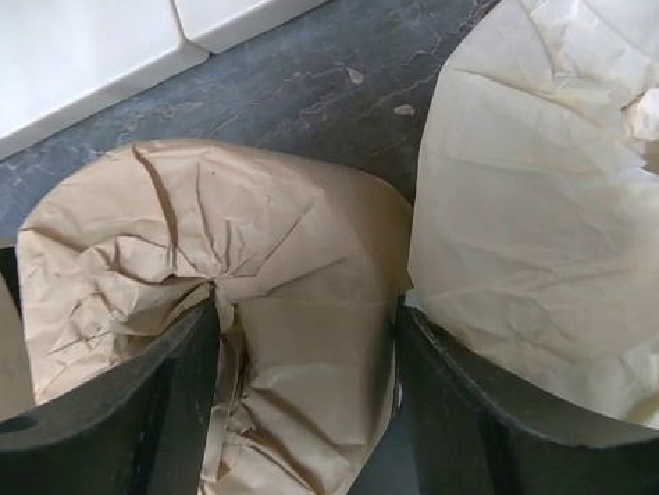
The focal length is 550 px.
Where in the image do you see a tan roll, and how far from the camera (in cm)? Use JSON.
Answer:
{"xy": [275, 271], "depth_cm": 12.9}

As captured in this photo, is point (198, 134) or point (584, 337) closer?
point (584, 337)

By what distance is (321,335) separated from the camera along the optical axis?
129mm

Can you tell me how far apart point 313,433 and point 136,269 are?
0.06m

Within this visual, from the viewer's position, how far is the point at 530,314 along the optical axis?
0.10m

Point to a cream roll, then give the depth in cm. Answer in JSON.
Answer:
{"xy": [595, 216], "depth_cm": 9.2}

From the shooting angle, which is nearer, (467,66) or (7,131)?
(467,66)

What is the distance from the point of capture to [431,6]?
0.21 m

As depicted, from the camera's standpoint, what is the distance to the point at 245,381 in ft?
0.45

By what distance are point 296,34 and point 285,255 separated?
5.59 inches

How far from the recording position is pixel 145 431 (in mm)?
86

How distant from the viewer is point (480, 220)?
0.11 m

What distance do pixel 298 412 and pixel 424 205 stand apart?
0.192 feet

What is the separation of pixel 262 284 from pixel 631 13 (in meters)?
0.09

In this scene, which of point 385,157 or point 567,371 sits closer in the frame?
point 567,371

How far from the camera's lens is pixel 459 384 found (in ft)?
0.30

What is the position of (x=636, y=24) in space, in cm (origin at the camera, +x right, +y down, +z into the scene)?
(5.4, -3.9, 9.6)

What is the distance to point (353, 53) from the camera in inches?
8.97

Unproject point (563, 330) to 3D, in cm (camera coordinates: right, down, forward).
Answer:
(4.1, 1.5, 9.7)
